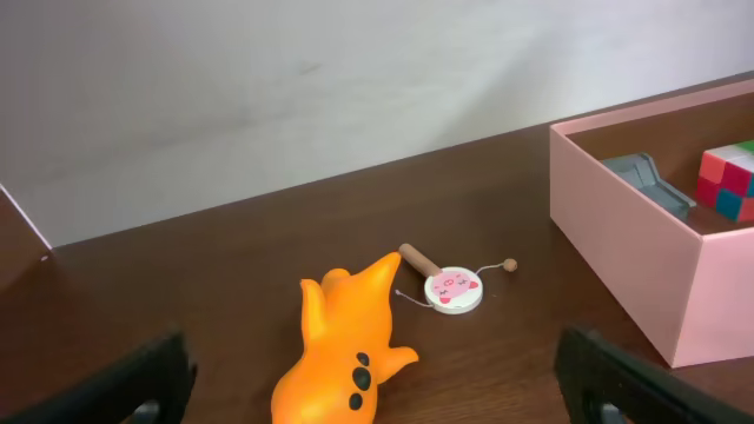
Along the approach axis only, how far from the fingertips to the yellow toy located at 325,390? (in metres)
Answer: Something like 0.079 metres.
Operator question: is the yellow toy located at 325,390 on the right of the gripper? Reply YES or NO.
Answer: NO
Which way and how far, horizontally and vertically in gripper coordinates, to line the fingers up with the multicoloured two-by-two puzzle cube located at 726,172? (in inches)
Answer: Move the gripper 12.0 inches right and 1.6 inches down.
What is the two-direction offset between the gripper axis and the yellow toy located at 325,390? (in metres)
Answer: To line the gripper up with the yellow toy located at 325,390 in its own frame, it should move 0.029 metres left and 0.113 metres down.
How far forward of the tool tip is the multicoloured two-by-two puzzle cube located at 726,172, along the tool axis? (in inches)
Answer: Estimated 9.6 inches.
